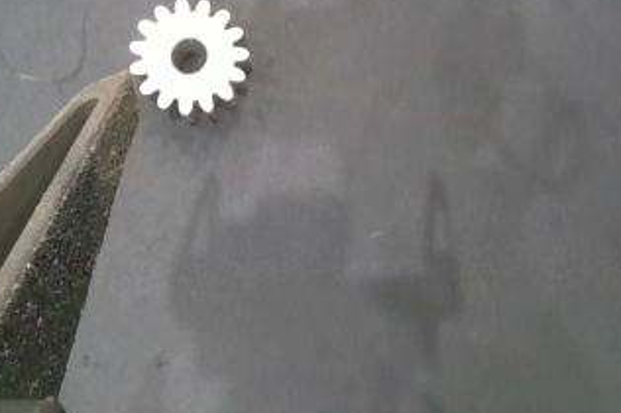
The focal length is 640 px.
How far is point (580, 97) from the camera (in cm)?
31.3
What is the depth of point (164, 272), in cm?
29.0
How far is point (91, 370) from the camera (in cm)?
28.3
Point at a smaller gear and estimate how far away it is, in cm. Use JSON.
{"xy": [191, 67], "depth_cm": 29.1}
